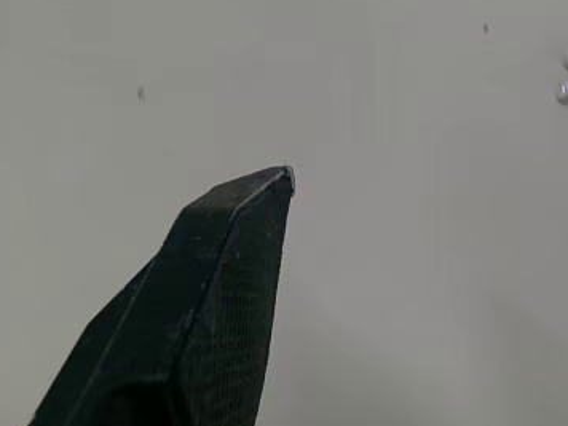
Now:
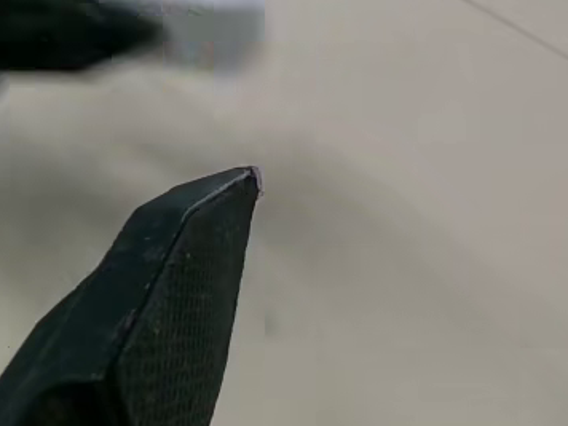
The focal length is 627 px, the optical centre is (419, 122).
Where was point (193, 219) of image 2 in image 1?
on the gripper
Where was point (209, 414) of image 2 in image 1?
on the gripper
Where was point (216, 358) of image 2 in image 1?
on the gripper
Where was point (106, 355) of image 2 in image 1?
on the gripper
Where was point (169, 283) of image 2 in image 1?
on the gripper
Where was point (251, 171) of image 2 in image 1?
on the gripper
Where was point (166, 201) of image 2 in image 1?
on the gripper
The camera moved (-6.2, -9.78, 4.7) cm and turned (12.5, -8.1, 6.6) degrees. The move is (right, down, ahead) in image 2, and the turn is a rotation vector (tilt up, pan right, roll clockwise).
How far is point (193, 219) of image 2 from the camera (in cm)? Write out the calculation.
Match in image 1: it moves with the camera, so can't triangulate
Depth ~ 7.7 cm
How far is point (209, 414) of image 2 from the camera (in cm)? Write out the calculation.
Match in image 1: it moves with the camera, so can't triangulate
Depth ~ 7.8 cm
